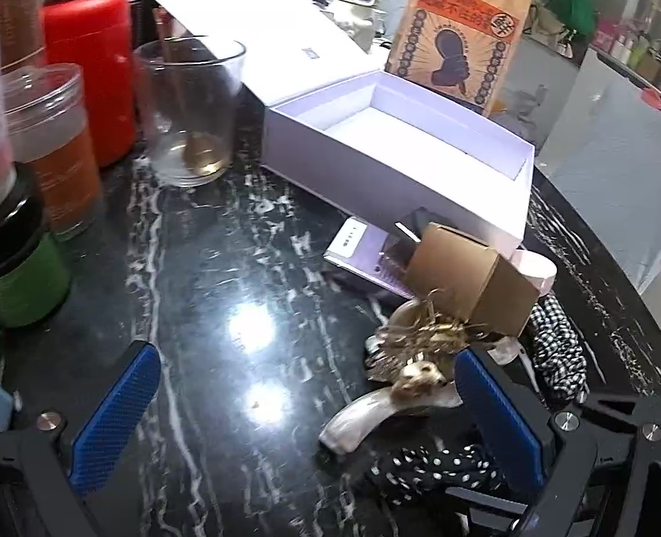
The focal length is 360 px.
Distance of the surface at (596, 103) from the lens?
48.2 inches
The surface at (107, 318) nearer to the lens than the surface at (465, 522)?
no
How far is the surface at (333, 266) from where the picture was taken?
9.5 inches
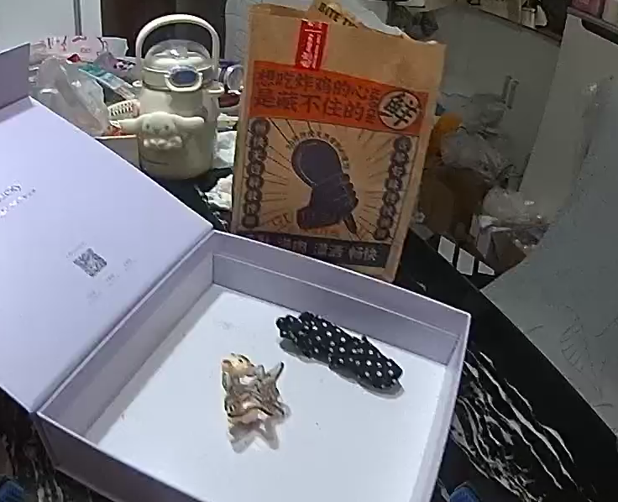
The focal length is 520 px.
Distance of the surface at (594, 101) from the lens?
58.3 inches
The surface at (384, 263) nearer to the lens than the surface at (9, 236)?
no
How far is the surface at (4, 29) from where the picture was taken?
32.2 inches
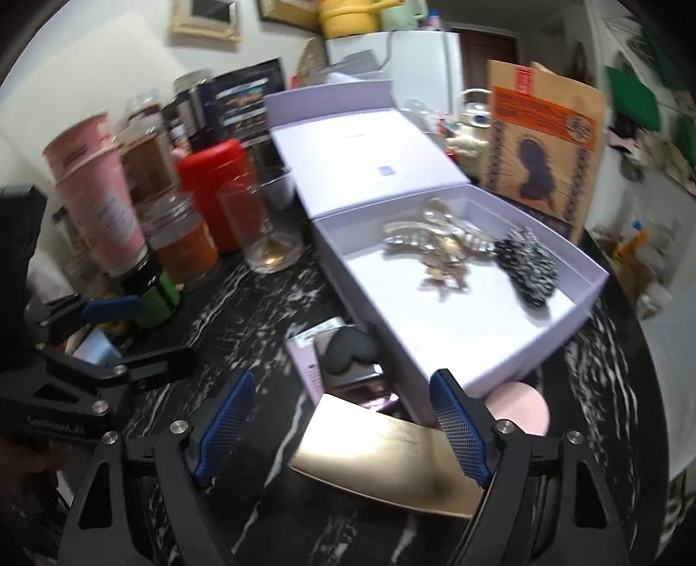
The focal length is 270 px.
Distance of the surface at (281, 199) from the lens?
10.1 inches
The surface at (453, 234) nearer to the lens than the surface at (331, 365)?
no
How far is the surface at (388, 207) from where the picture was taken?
11.5 inches
